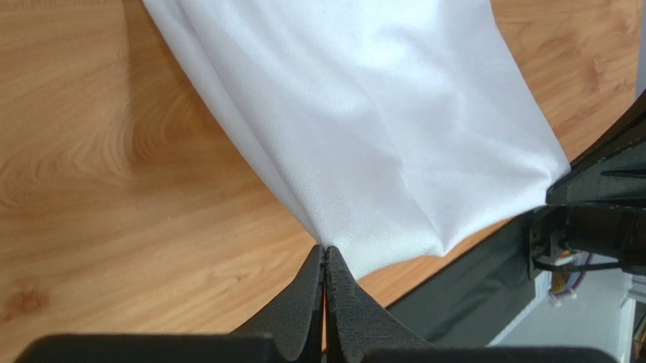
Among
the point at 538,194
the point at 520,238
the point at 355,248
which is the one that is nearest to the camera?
the point at 355,248

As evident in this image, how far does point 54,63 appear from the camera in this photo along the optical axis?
17.5 cm

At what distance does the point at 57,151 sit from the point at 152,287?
78mm

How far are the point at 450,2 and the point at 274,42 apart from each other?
145 mm

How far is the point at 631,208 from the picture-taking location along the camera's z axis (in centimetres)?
26.5

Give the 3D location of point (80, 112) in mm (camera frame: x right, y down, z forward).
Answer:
(-102, -29, 183)

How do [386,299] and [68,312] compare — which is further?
[386,299]

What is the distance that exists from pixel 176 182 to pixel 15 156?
6.6cm

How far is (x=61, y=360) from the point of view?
0.103 feet

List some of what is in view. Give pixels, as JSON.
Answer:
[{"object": "cloth", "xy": [365, 95]}]

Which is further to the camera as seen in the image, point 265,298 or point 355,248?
point 265,298

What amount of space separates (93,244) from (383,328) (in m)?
0.162

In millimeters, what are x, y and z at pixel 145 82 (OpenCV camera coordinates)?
(-81, -45, 198)

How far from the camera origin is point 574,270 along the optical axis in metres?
0.516

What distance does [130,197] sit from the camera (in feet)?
0.657

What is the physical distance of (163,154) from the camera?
20.7cm

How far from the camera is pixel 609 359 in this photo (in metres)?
0.031

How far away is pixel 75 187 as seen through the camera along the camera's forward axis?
0.185 meters
